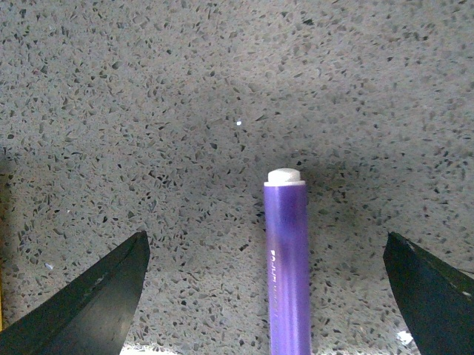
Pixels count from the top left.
How much does the wrist need to advance for the fingertips to be even with the purple pen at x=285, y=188?
1) 0.049 m
2) 0.087 m
3) 0.016 m
4) 0.028 m
3
how far left-right is the purple pen relative to the hand
Measure in meters.
0.009 m right.
